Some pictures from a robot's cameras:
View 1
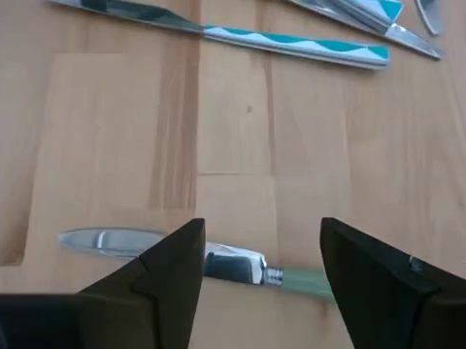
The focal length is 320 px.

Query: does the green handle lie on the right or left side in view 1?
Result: right
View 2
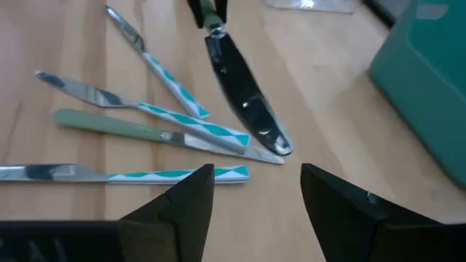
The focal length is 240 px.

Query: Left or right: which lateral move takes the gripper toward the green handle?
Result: left
